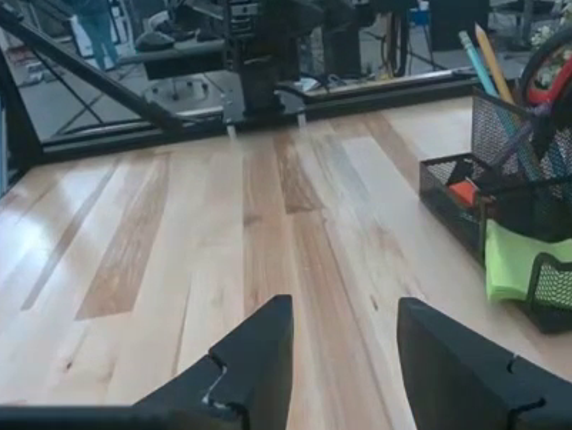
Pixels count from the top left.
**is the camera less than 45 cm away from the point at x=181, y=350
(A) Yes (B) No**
A

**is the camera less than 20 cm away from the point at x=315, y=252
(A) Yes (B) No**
B

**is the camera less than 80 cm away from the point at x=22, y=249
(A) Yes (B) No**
A

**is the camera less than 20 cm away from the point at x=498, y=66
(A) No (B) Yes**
A

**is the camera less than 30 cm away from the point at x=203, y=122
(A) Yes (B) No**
B

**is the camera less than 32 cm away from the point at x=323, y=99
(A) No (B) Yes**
A

